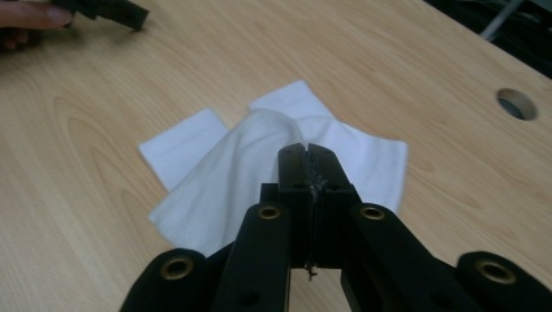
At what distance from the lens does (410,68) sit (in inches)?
13.27

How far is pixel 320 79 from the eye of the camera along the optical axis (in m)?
0.307

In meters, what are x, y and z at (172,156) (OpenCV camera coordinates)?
(-0.086, 0.001, 0.237)

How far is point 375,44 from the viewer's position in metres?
0.351

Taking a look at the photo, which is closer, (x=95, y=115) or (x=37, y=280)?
(x=37, y=280)

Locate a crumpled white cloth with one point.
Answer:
(261,161)

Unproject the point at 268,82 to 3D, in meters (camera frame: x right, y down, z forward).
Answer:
(-0.007, -0.076, 0.295)

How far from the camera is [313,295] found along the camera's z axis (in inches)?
7.85

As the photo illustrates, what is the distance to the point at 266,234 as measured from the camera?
0.064 m

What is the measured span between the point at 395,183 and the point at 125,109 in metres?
0.243

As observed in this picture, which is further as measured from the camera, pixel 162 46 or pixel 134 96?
pixel 162 46

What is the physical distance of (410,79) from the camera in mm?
327

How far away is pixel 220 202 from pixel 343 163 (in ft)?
0.357

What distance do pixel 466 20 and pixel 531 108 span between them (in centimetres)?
121.0

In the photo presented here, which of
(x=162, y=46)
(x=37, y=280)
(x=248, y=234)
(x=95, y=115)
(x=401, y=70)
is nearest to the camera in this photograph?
(x=248, y=234)

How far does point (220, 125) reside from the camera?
257 millimetres

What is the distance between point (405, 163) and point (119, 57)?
29.4 centimetres

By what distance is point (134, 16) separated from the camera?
0.943 feet
